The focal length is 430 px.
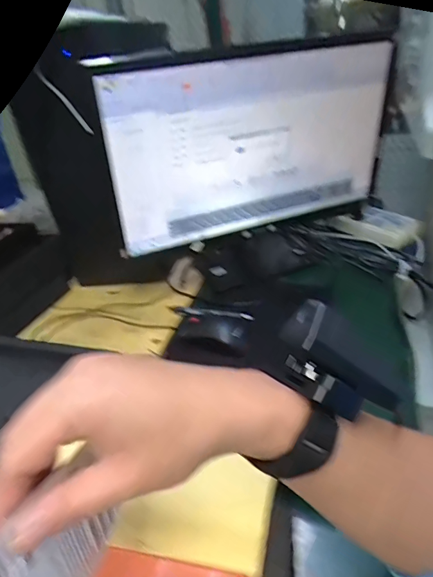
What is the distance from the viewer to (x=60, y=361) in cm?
57.6

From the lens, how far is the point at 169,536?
304 mm

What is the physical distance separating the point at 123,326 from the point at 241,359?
19.5 cm

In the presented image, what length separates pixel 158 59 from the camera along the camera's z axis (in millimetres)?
995

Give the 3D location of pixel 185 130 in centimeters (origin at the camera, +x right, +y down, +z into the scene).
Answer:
(-4.8, -24.5, 67.1)

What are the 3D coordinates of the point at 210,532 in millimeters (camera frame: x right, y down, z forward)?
(-4, 168, 299)

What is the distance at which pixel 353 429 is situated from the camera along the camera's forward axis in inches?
9.45

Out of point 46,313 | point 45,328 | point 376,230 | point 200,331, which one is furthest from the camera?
point 376,230

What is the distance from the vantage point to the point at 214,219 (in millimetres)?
765

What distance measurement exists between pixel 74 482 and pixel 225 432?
74mm

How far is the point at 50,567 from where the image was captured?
216 millimetres

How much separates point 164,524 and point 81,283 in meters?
0.616

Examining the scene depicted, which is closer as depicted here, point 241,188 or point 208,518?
point 208,518

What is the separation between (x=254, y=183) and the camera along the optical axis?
0.785 meters

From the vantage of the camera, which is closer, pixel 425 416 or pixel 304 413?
pixel 304 413

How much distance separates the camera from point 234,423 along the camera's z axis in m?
0.218

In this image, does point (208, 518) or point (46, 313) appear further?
point (46, 313)

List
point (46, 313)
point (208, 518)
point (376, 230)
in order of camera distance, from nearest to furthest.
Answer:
point (208, 518) < point (46, 313) < point (376, 230)

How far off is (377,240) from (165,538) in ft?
2.297

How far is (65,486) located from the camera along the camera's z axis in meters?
0.198

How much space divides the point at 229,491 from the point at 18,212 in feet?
2.810

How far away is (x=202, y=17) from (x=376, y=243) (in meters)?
0.748

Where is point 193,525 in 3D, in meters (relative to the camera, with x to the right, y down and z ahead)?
(-0.016, 0.165, 0.303)
